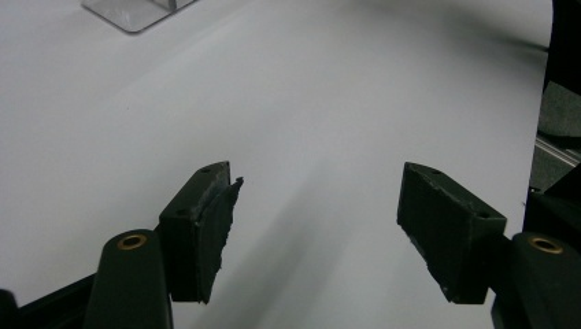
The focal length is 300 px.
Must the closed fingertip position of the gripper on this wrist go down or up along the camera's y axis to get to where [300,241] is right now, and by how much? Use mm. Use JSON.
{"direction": "down", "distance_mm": 37}

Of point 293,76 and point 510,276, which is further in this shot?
point 293,76

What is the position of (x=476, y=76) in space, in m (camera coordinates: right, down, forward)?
(0.179, -0.085, 0.284)

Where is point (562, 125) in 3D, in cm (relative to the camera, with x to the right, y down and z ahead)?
(120.5, -17.4, 130.9)

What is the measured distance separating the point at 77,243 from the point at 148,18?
18.1 centimetres

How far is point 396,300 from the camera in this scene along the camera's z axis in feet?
0.533

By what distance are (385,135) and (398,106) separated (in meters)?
0.036

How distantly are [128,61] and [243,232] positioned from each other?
15.4 cm

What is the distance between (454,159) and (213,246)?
8.10 inches

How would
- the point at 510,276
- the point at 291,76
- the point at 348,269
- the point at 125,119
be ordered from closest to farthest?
the point at 510,276 → the point at 348,269 → the point at 125,119 → the point at 291,76

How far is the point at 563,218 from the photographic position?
329 mm

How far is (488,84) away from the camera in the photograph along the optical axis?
0.281 m

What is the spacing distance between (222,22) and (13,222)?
0.665ft

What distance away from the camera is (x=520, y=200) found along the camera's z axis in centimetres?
21.5

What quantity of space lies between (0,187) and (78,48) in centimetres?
11.1

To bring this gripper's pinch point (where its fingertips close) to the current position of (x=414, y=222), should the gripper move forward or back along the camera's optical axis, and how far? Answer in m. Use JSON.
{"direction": "back", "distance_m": 0.021}

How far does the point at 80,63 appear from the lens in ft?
0.675

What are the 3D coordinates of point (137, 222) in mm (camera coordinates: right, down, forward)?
(-82, 31, 158)

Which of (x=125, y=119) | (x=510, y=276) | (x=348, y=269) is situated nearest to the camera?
(x=510, y=276)

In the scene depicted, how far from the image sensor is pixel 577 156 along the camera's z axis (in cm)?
122.5

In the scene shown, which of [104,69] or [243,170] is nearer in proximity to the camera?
[243,170]

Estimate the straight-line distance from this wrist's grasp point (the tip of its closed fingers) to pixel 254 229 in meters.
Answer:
0.069

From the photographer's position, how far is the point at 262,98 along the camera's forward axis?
220 mm

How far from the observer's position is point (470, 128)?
0.245 m

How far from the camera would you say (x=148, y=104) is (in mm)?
199

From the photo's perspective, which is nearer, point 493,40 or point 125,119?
point 125,119

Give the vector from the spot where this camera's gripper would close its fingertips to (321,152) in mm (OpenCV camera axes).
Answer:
(11, -16, 91)
